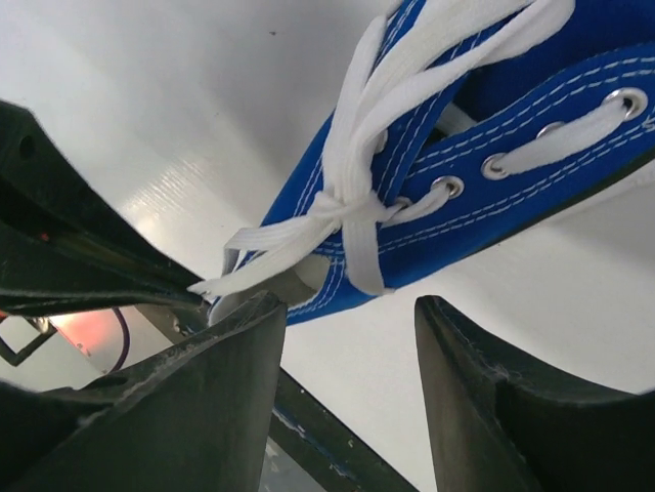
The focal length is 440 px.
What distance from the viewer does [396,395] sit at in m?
0.29

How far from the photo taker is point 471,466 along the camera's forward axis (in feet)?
0.26

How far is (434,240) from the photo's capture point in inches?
5.67

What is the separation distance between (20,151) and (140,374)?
0.326ft

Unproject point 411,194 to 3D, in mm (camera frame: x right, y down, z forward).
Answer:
(26, -16, 132)

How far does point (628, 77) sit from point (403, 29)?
5.6cm

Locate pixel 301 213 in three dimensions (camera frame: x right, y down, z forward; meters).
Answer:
(-0.009, -0.011, 0.156)

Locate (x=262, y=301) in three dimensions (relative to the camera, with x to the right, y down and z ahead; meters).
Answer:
(-0.019, 0.017, 0.133)

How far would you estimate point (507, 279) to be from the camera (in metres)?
0.19

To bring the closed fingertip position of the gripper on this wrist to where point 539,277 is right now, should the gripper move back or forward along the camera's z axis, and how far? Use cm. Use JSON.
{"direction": "forward", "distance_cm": 3.1}

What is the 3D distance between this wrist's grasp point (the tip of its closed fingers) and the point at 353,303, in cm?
2.9

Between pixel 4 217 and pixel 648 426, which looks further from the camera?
pixel 4 217

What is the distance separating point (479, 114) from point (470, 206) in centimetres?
2.7

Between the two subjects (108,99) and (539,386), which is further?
(108,99)

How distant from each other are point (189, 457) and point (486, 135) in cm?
9.9

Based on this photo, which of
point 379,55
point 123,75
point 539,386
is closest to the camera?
point 539,386

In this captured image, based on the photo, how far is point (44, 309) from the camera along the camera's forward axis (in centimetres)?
19.0

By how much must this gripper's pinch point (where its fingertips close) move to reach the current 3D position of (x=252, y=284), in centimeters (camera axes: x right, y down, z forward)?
(-3.6, -0.3, 2.2)

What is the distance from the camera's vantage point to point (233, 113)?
253 millimetres

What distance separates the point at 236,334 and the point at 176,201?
269mm

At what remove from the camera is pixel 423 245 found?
14.7cm

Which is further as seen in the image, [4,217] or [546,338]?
[546,338]

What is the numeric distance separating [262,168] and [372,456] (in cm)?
24.8

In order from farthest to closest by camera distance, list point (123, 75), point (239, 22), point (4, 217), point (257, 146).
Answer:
point (123, 75) > point (257, 146) > point (239, 22) > point (4, 217)

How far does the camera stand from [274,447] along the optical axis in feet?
1.59

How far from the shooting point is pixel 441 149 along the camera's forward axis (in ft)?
0.39

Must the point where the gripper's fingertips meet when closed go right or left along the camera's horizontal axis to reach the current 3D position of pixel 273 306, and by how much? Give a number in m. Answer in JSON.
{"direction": "left", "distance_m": 0.023}
